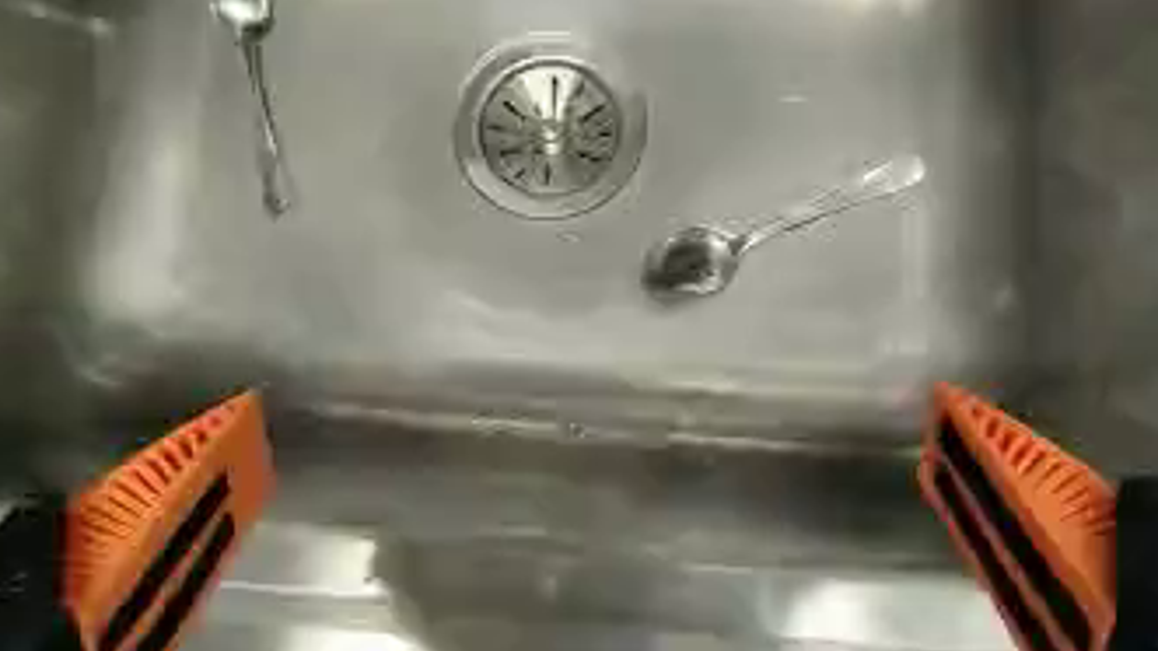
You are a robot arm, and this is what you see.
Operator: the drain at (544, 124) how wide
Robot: about 10.6 centimeters
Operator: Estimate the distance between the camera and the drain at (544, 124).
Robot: about 48.6 centimeters
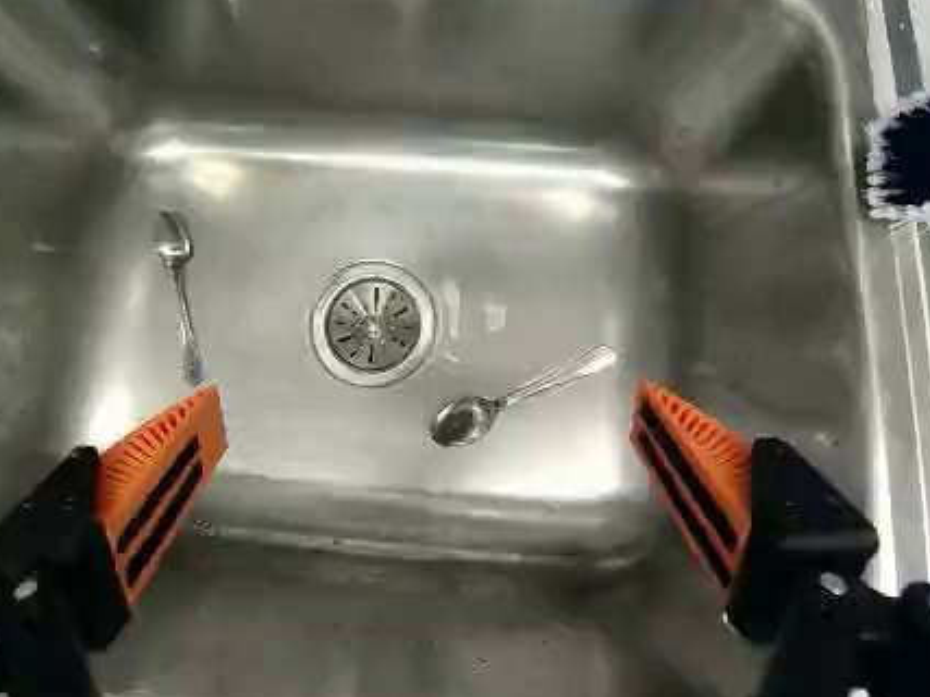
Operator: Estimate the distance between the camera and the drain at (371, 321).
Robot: about 46.6 centimeters
